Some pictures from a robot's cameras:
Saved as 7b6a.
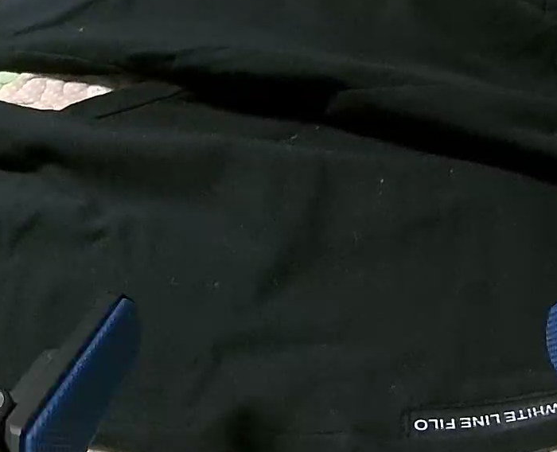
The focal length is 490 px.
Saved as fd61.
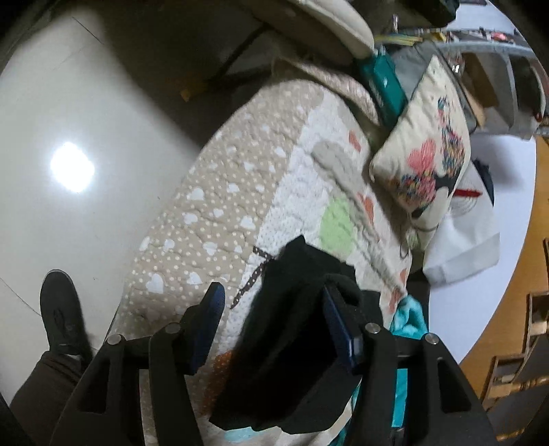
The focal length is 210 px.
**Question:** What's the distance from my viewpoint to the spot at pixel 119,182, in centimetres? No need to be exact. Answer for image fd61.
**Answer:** Roughly 37 cm

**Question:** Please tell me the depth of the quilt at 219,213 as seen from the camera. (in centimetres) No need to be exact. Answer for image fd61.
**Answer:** Roughly 19 cm

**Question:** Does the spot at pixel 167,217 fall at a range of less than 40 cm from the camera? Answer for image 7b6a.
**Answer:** Yes

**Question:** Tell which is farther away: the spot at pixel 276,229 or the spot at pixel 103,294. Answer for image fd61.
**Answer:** The spot at pixel 103,294

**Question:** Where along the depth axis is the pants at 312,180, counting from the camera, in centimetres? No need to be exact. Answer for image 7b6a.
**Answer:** Roughly 21 cm

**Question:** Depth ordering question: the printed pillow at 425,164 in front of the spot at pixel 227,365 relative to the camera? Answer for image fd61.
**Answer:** No

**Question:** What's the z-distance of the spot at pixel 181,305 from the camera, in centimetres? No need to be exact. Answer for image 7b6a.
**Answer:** Roughly 18 cm

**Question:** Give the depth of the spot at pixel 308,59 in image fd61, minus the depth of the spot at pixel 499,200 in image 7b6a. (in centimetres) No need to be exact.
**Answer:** 7 cm

